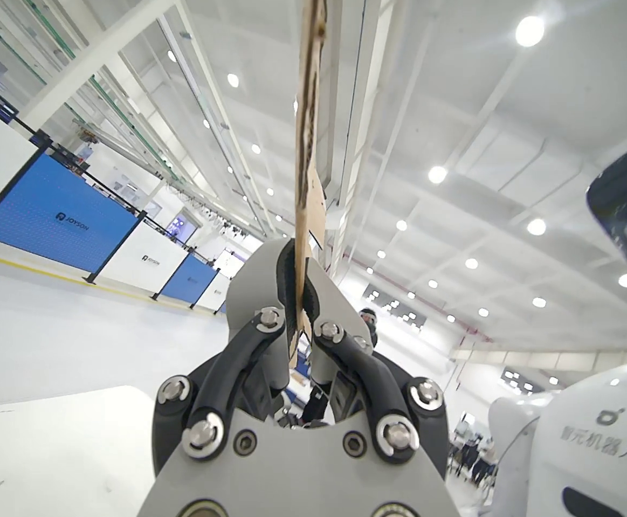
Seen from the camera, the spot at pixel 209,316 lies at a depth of 5.77 meters.
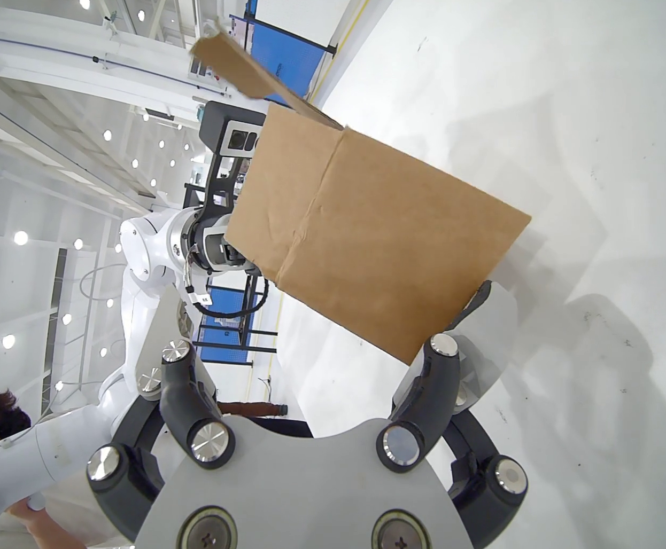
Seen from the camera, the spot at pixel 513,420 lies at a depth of 0.12 meters.
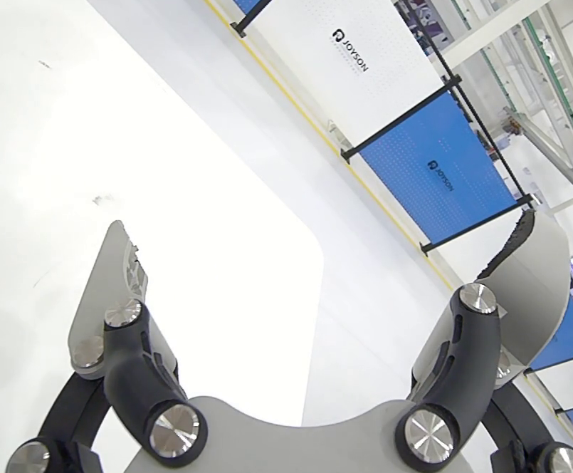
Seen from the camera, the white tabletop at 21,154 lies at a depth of 0.29 meters.
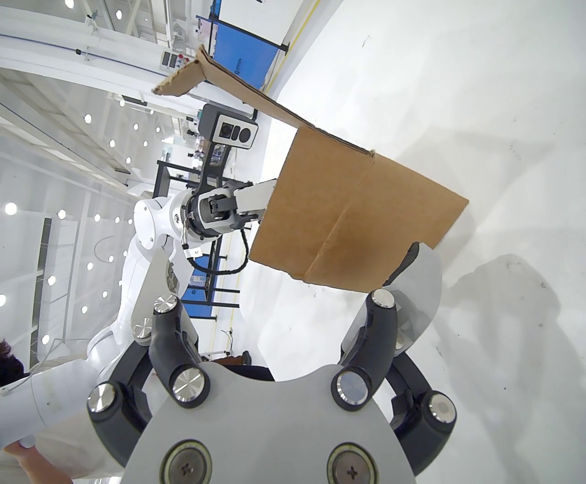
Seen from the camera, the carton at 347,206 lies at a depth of 0.12 meters.
